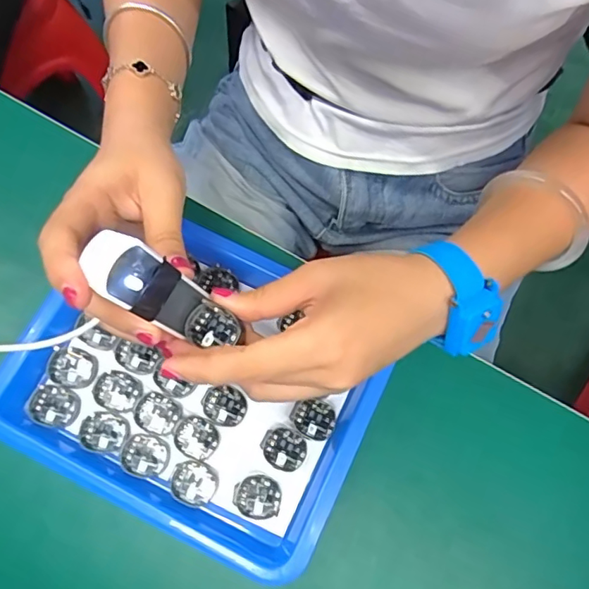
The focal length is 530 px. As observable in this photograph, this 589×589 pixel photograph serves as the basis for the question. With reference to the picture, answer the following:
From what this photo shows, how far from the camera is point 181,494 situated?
323 millimetres

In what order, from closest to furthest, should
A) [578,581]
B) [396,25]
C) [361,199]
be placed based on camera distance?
[396,25] → [578,581] → [361,199]

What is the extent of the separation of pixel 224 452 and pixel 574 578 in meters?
0.233

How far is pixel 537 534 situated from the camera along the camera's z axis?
0.345 meters

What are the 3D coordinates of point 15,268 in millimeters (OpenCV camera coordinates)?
(-196, -18, 371)

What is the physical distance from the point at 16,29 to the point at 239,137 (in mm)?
425

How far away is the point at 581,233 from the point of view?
312mm

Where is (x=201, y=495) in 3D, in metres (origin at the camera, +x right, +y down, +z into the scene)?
(-0.057, 0.123, 0.324)

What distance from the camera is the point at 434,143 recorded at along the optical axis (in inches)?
16.22

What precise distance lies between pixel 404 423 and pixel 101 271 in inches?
9.29

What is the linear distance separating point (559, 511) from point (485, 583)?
7.1 cm

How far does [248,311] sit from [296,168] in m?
0.232

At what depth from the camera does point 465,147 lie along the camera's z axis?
42.5 centimetres

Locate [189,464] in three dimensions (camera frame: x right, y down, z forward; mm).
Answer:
(-65, 105, 328)

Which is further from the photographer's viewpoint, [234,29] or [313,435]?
[234,29]

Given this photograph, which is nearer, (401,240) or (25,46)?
(401,240)

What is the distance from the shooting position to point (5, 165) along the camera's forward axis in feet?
1.286

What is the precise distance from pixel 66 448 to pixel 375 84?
0.321 m

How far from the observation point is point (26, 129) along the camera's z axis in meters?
0.401

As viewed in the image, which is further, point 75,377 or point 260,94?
point 260,94

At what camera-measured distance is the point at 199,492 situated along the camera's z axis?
324 mm

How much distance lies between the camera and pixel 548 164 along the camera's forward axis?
0.330 meters

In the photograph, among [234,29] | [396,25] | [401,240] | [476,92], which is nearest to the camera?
[396,25]
